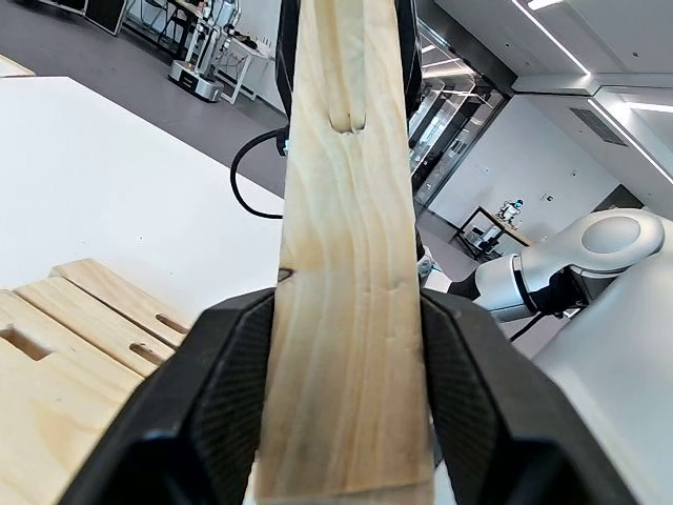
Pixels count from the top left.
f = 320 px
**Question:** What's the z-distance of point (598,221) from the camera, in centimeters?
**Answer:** 27.1 centimeters

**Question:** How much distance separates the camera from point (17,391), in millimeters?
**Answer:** 194 millimeters

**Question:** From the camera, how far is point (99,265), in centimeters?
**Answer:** 30.5 centimeters

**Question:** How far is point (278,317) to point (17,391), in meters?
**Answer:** 0.223 meters

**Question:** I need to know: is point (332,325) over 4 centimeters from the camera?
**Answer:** Yes

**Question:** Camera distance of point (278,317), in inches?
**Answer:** 3.4 inches

